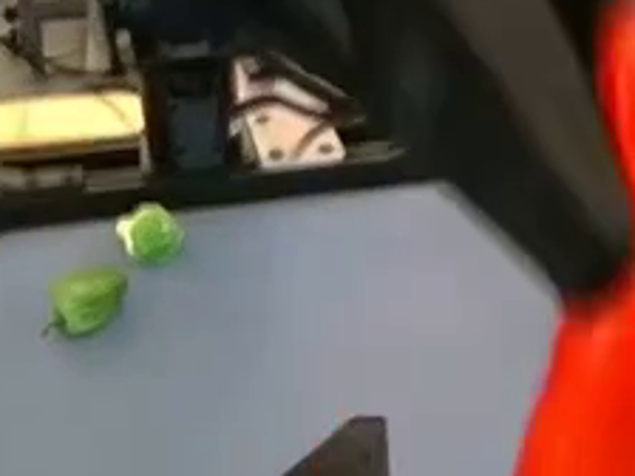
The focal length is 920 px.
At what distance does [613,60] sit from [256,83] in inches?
21.74

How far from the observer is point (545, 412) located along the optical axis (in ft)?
0.277

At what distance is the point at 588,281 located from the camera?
79 mm

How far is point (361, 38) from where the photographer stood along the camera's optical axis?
101 mm

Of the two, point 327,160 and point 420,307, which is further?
point 327,160

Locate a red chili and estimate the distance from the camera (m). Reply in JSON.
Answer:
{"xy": [619, 313], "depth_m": 0.078}

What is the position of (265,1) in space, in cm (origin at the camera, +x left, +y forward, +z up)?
(0.6, 12.1, 3.0)

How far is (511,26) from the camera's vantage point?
0.270 feet

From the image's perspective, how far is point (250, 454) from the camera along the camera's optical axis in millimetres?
370

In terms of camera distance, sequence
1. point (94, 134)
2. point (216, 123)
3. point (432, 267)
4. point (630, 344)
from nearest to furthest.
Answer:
point (630, 344)
point (432, 267)
point (216, 123)
point (94, 134)

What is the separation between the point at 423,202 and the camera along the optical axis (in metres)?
0.548

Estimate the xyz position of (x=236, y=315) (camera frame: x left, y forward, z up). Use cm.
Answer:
(3.8, 45.4, -3.8)

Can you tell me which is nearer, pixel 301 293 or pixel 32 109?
pixel 301 293

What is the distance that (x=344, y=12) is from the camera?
10.4 cm

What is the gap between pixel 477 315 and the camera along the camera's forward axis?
445 mm

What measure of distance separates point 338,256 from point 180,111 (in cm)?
12.3

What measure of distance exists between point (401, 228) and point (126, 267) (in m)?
0.151

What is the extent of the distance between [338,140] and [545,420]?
19.84 inches
